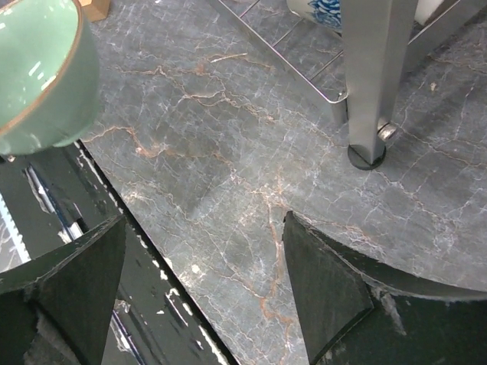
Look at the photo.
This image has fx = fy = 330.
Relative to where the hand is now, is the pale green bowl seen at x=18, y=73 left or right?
Confirmed: left.
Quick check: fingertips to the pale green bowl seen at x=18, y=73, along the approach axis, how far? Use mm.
129mm from the fingertips.
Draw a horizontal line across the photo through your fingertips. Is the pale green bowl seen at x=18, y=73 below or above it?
The pale green bowl seen at x=18, y=73 appears above the fingertips in the photo.
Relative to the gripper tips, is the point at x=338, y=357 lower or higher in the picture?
In the picture, the point at x=338, y=357 appears lower than the gripper tips.
